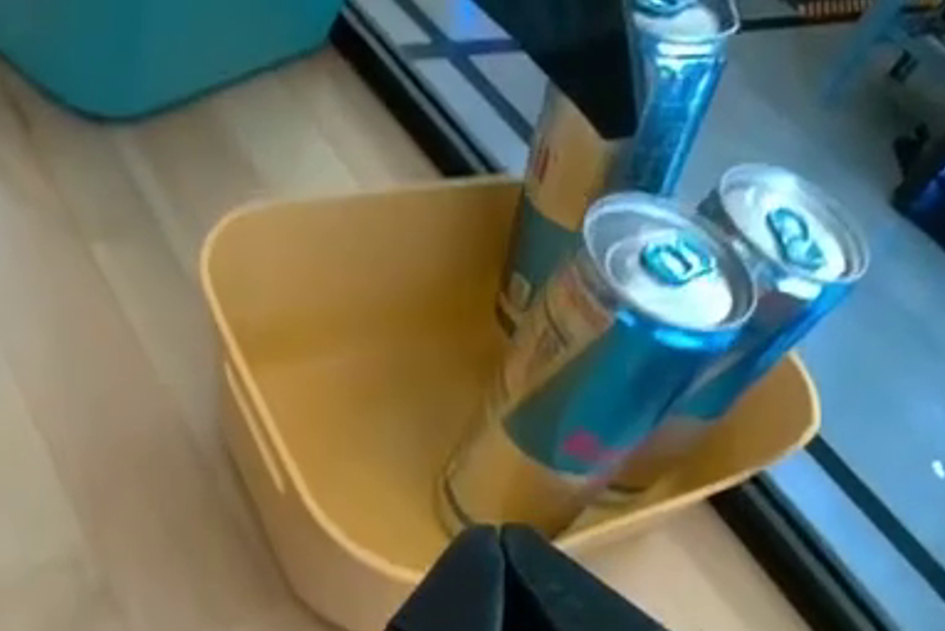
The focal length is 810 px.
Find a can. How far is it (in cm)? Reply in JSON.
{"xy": [641, 313], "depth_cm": 21.0}
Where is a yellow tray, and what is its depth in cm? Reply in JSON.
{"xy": [352, 278], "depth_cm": 31.3}
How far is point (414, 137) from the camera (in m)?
0.451
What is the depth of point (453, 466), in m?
0.301
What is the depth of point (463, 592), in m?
0.084
